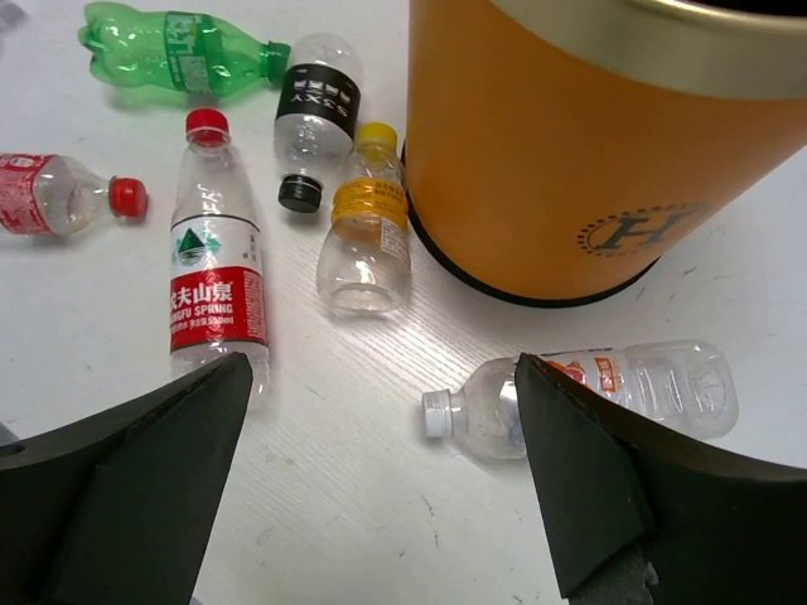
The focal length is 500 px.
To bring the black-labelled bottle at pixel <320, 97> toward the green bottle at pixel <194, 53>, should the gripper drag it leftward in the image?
Yes
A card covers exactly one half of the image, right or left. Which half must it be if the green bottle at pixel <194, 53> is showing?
Right
